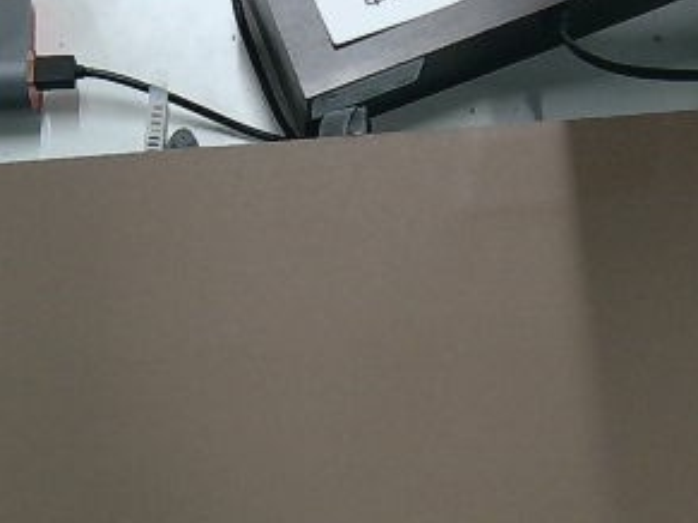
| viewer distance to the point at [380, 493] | 39.8 centimetres |
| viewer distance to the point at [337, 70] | 45.3 centimetres |
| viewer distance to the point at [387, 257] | 41.2 centimetres |
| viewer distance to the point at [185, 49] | 52.3 centimetres |
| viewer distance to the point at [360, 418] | 40.2 centimetres |
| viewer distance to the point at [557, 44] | 51.5 centimetres |
